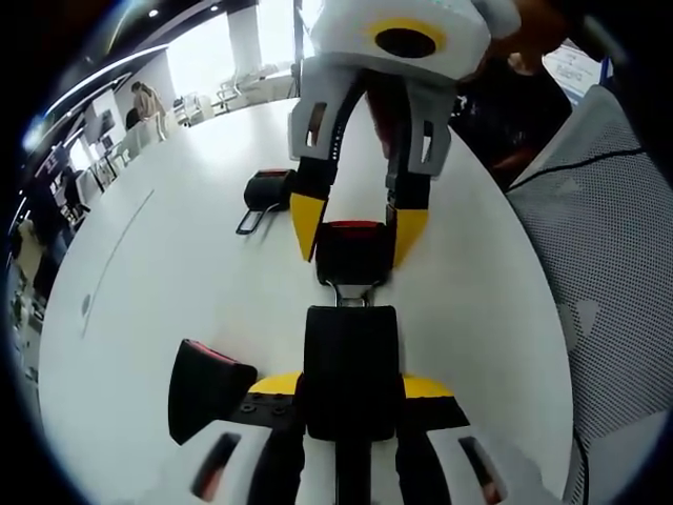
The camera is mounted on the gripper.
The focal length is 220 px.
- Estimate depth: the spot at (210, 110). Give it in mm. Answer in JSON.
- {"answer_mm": 2423}
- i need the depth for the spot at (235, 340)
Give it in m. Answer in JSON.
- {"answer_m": 0.133}
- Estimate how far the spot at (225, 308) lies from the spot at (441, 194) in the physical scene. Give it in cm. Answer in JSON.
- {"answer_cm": 22.8}
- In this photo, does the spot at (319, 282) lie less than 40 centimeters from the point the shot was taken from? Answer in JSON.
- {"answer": true}
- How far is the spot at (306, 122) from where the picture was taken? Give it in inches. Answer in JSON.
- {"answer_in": 4.1}
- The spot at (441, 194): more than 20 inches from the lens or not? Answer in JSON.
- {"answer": false}
